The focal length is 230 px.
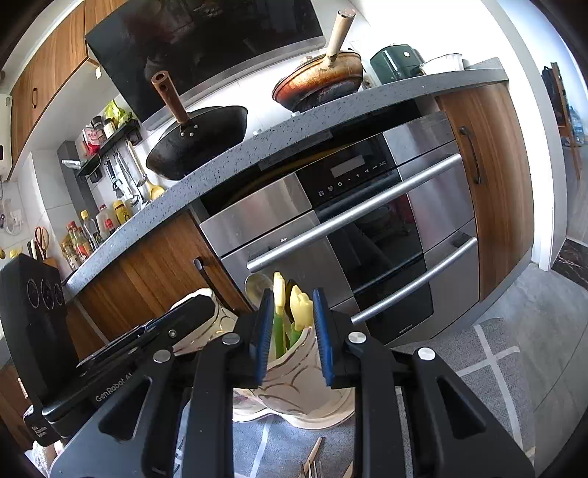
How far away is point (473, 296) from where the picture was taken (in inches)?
20.96

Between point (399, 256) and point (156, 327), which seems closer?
point (156, 327)

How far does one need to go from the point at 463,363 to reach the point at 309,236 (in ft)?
0.973

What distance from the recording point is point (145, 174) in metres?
0.809

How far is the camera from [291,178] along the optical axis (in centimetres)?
39.1

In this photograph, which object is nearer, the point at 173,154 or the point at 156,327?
the point at 156,327

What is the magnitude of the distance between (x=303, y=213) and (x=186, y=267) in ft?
0.830

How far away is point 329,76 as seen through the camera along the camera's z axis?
19.19 inches

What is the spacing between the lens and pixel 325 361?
0.238 ft

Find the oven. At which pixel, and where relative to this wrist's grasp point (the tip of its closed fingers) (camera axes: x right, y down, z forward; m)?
(368, 235), offset (0.153, -0.047, 0.306)

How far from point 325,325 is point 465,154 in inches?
22.51

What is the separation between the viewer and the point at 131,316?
0.435m

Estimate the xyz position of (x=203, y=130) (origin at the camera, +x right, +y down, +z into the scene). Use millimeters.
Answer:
(-223, -280, 495)

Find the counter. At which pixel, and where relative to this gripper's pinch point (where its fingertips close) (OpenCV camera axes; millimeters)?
(331, 110), offset (67, -258, 206)

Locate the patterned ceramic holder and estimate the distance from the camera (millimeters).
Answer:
(309, 382), 140 millimeters

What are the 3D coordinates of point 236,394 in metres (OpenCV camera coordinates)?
(-0.051, 0.141, 0.169)

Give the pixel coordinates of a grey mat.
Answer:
[493, 353]

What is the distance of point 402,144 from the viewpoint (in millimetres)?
389

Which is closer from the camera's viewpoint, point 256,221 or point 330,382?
point 330,382

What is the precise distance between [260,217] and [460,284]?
57.4 centimetres

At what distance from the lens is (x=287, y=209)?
40.5 centimetres
